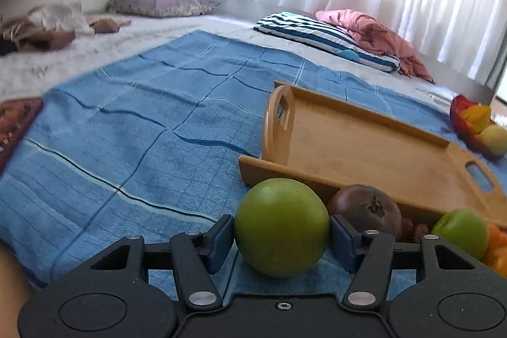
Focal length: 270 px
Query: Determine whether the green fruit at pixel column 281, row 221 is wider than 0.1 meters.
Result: no
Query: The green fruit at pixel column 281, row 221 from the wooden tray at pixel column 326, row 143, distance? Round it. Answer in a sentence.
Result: The distance is about 0.22 meters.
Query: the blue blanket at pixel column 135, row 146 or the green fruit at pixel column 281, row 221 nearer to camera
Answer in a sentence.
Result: The green fruit is nearer the lens.
